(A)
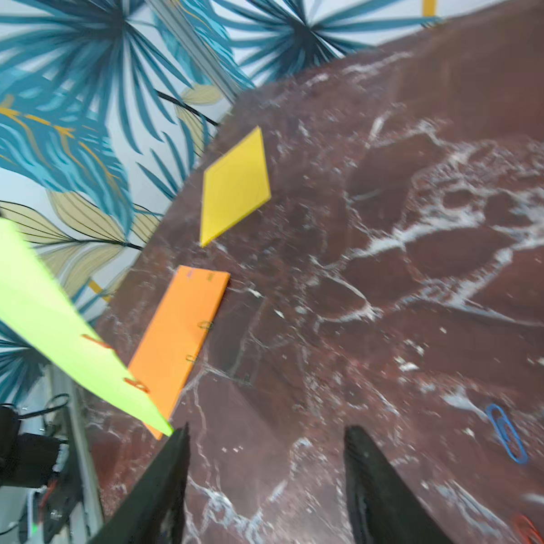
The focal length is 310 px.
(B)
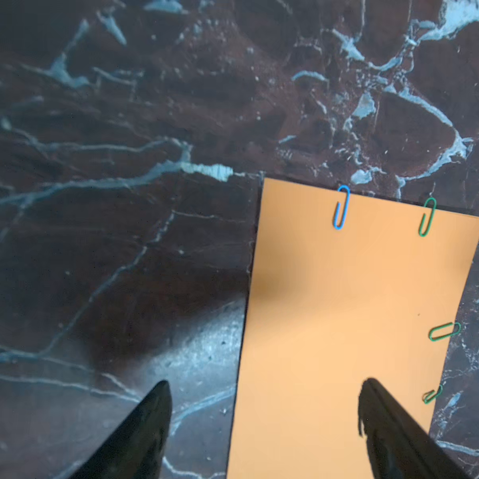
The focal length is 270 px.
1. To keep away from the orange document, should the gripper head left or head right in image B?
Left
